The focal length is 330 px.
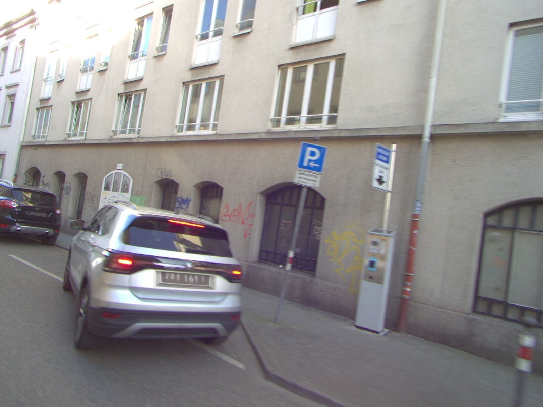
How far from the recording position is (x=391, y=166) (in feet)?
20.1

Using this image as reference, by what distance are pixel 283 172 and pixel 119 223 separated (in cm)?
466

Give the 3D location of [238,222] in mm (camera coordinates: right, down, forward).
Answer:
(-821, 454, 8194)

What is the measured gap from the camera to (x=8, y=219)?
8693 millimetres

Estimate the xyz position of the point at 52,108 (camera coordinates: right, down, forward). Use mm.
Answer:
(-9769, -4058, 14531)

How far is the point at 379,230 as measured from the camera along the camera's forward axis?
6383mm

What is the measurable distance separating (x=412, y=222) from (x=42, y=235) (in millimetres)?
9934

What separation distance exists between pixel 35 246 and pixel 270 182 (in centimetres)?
731

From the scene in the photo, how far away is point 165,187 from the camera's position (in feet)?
34.4

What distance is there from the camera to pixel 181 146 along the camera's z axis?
380 inches

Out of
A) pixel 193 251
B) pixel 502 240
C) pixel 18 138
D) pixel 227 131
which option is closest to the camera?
pixel 193 251

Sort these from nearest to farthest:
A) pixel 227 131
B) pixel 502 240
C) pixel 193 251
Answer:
pixel 193 251
pixel 502 240
pixel 227 131

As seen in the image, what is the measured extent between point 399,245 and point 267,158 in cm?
350

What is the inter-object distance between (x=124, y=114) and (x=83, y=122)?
299 centimetres

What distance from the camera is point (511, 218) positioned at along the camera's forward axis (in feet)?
18.4

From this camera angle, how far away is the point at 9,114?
1758 cm

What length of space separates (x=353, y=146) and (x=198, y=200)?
15.1 feet

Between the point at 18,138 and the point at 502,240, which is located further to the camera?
the point at 18,138

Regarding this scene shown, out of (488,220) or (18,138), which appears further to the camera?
(18,138)

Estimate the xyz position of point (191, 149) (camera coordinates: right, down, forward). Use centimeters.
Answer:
(-226, -147, 941)

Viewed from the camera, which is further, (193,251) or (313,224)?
(313,224)

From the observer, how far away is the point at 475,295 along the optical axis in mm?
5613

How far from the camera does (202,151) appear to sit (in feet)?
30.1
